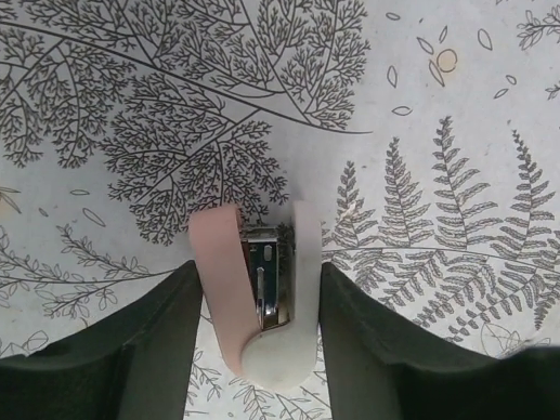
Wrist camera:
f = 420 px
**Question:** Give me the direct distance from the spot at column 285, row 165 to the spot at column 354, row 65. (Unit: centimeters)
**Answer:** 4.0cm.

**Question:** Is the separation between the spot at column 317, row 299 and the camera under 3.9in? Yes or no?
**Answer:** No.

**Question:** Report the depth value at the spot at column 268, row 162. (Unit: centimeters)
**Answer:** 14.6cm.

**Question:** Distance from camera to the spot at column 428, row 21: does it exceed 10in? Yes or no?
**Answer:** No.

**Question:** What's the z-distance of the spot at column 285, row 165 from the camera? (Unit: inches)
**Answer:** 5.8in.

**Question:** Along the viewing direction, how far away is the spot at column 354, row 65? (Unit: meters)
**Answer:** 0.139m.

